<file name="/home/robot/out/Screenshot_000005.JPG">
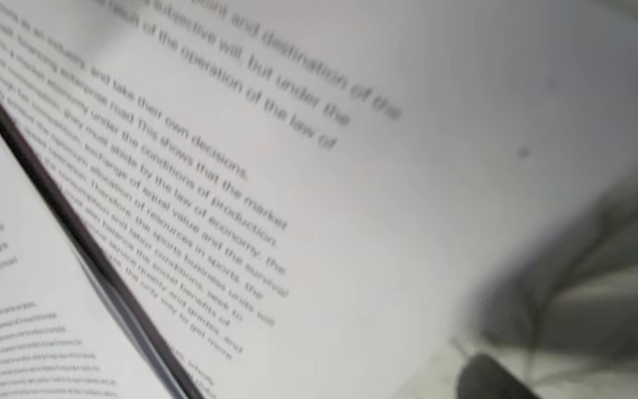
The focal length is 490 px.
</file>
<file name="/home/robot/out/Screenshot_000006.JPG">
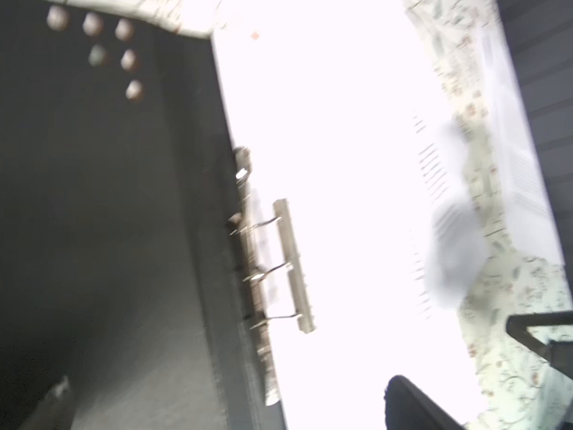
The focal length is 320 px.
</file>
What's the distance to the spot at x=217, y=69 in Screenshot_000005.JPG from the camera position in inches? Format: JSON {"answer_in": 4.0}
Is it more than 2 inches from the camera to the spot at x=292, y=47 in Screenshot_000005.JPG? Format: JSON {"answer": true}
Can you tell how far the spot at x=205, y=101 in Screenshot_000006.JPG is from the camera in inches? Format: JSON {"answer_in": 6.9}
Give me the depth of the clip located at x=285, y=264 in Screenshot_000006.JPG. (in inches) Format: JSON {"answer_in": 6.6}
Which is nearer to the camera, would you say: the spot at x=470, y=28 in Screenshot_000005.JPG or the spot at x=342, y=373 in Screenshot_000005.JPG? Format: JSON {"answer": "spot at x=470, y=28 in Screenshot_000005.JPG"}
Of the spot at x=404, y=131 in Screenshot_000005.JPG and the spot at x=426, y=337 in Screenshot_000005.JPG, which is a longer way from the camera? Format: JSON {"answer": "spot at x=426, y=337 in Screenshot_000005.JPG"}
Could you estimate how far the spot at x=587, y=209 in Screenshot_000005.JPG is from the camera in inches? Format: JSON {"answer_in": 3.6}
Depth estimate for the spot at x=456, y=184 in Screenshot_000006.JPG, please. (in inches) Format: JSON {"answer_in": 15.2}
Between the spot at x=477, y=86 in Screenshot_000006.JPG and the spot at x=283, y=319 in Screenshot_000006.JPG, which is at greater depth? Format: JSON {"answer": "spot at x=477, y=86 in Screenshot_000006.JPG"}
